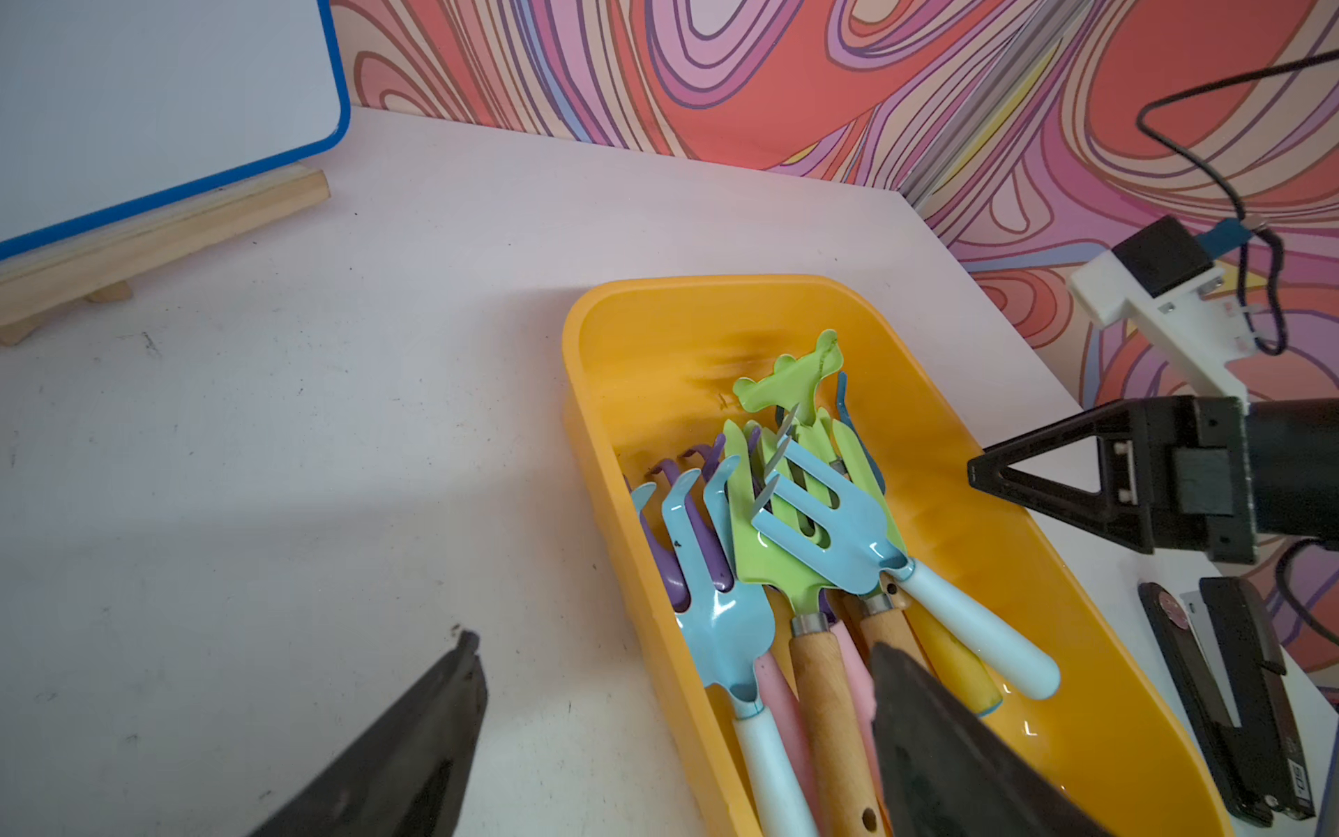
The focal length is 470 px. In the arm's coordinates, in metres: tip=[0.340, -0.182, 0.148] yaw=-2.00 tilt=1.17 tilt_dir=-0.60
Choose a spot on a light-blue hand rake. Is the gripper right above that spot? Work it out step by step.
Light-blue hand rake: pixel (834, 522)
Spot straight below the gripper: (551, 741)
Error right in the picture ≈ 0.135 m
Error up in the picture ≈ 0.097 m
Picture right, in the arm's axes = (cos(yaw), sin(yaw)) = (cos(-2.00), sin(-2.00)) = (-0.416, -0.909)
Picture up, in the arm's axes = (-sin(yaw), cos(yaw)) = (0.909, -0.416)
Move = error right × picture right + error up × picture up = 0.135 × (-0.416, -0.909) + 0.097 × (0.909, -0.416) = (0.032, -0.163) m
New position = tip + move = (0.340, -0.182) + (0.032, -0.163) = (0.372, -0.345) m
Distance to move = √(0.032² + (-0.163)²) = 0.166 m
Lined up (within 0.02 m)? 0.166 ≥ 0.02, so no
